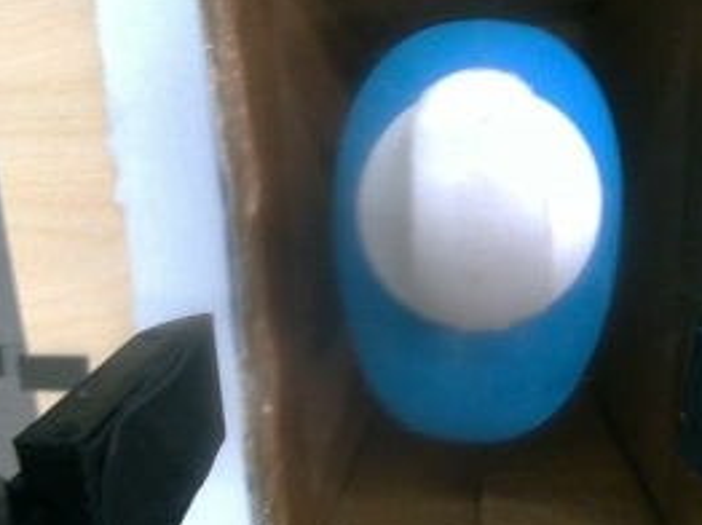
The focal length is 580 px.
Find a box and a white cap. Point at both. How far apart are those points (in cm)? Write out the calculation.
Box: at (566, 518), depth ≈ 14.9 cm
White cap: at (480, 178), depth ≈ 7.3 cm
Difference across the image ≈ 7.8 cm
Depth difference = 14.9 - 7.3 = 7.6 cm
Straight-line distance = sqrt(difference across the image^2 + depth difference^2) = sqrt(7.8^2 + 7.6^2) = 10.9 cm
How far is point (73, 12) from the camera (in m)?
0.292
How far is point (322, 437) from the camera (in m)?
0.159
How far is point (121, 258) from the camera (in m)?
0.313
